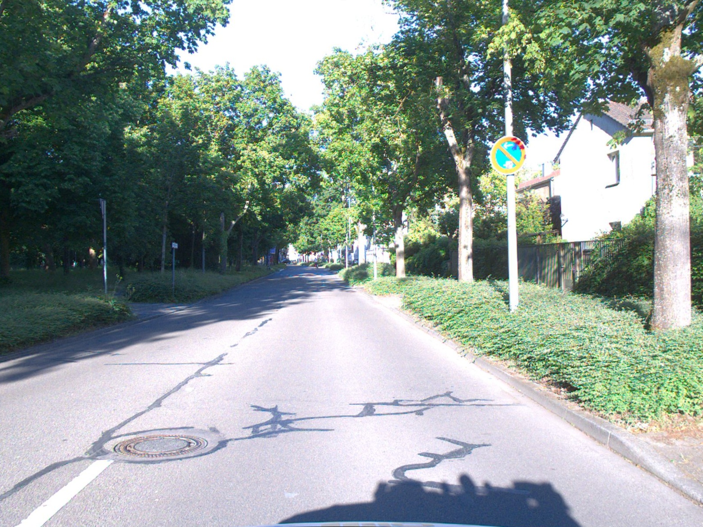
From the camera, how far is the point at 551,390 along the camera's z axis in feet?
26.1

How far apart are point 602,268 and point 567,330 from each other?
12.2 m

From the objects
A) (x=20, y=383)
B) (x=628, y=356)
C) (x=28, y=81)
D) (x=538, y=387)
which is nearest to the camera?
(x=628, y=356)

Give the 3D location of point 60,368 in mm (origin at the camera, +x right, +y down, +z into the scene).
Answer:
(-4560, 1563, 11064)

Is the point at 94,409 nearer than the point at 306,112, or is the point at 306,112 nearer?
the point at 94,409

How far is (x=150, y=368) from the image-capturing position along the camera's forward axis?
34.3 ft

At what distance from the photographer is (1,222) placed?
32.0 meters

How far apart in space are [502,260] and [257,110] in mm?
24497

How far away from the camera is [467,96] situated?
1824 centimetres

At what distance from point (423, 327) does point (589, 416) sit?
959cm

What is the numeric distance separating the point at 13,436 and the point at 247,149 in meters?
44.0

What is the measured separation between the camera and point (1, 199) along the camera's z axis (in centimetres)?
3104

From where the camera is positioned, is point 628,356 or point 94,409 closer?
point 628,356

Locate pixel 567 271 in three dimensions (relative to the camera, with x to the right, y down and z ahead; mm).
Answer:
(6876, 241, 22732)

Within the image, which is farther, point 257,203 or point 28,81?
point 257,203

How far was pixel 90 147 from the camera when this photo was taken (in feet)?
98.3

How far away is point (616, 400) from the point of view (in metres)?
6.68

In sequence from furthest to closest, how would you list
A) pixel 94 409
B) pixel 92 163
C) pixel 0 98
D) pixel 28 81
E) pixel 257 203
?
pixel 257 203
pixel 92 163
pixel 28 81
pixel 0 98
pixel 94 409

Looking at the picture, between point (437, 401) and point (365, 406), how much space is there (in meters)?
0.84

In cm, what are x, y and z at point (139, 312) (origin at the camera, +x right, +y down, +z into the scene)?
(-682, 148, 2270)

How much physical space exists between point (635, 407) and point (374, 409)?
251cm

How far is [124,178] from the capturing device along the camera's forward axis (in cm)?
2844

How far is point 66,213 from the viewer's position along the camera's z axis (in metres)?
30.9
